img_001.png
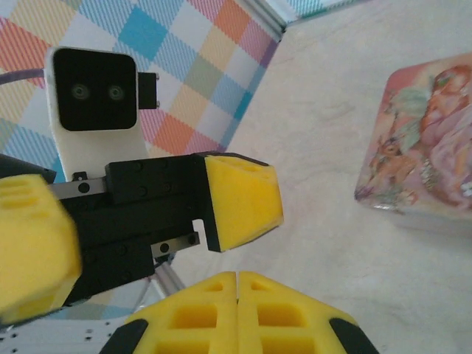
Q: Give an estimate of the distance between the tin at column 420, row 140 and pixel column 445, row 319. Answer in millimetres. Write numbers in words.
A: one hundred eighty-six millimetres
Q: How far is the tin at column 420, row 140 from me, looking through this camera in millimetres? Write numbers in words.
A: two hundred ninety-eight millimetres
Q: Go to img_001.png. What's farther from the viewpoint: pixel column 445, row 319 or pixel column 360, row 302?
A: pixel column 360, row 302
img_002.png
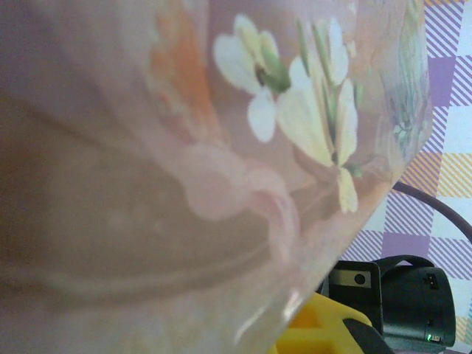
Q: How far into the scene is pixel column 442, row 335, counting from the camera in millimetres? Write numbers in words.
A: one hundred ninety-seven millimetres
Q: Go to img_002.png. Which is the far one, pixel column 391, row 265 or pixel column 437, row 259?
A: pixel column 437, row 259
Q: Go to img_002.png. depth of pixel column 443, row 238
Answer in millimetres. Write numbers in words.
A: five hundred eighty-seven millimetres
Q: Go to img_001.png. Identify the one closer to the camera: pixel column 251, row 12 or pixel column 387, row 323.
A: pixel column 387, row 323
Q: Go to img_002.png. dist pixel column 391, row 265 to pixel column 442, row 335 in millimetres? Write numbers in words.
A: fifty-two millimetres
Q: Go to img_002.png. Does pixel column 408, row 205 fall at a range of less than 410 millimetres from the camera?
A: nope
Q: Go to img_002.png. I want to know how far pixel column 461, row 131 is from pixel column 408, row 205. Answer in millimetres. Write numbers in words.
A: one hundred sixty-nine millimetres
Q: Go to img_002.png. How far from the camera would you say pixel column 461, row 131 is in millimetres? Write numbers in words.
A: five hundred thirty-seven millimetres
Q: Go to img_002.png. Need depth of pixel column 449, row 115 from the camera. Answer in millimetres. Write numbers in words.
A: five hundred thirty-eight millimetres
